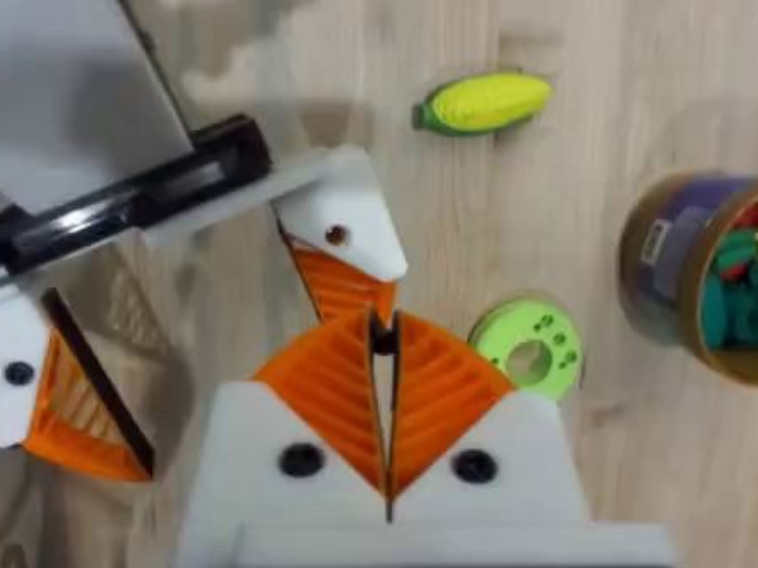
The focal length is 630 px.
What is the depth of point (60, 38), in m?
0.142
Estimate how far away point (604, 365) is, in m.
0.506
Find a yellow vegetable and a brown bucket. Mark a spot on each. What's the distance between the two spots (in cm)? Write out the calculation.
Yellow vegetable: pixel (485, 103), depth ≈ 39.4 cm
Brown bucket: pixel (673, 231), depth ≈ 42.1 cm
Offset across the image ≈ 15.3 cm
Depth offset = 42.1 - 39.4 = 2.7 cm
Distance = √(offset across the image² + depth offset²) = √(15.3² + 2.7²) = 15.5 cm
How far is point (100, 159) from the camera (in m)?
0.190
